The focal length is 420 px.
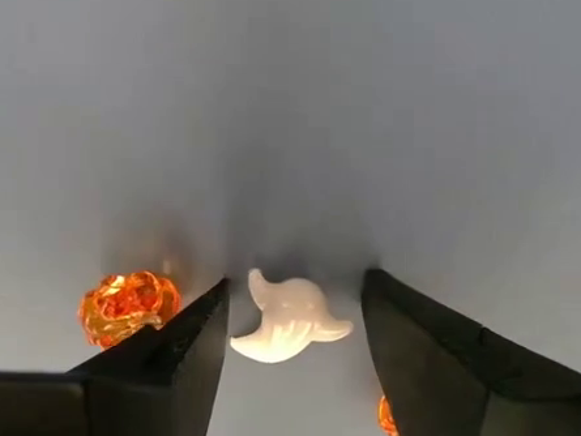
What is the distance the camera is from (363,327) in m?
0.12

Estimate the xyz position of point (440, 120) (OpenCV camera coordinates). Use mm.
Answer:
(30, -20, 88)

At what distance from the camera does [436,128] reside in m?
0.09

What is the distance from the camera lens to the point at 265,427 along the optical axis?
13.5cm

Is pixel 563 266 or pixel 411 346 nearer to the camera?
pixel 411 346

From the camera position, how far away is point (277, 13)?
0.251 ft

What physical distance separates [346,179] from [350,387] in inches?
2.64

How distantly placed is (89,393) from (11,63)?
7.3cm

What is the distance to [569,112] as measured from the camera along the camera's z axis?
0.290ft

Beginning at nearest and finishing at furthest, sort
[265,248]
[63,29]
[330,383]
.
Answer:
[63,29] < [265,248] < [330,383]

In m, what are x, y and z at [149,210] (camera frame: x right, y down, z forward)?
(-0.033, -0.002, 0.095)

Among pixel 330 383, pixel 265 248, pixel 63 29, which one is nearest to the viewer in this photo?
pixel 63 29

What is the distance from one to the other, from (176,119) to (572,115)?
7.9cm

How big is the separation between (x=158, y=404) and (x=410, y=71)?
7.2 cm

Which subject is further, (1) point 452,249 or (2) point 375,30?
(1) point 452,249

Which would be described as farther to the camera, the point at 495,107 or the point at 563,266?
the point at 563,266

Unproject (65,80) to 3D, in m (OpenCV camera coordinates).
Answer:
(-0.045, -0.027, 0.080)

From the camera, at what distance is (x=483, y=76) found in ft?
0.28

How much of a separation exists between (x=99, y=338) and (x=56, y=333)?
0.118 feet

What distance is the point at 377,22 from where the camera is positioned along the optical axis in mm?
78

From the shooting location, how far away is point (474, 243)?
0.10m

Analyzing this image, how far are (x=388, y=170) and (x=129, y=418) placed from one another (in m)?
0.07

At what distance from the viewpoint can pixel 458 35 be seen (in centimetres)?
8.0
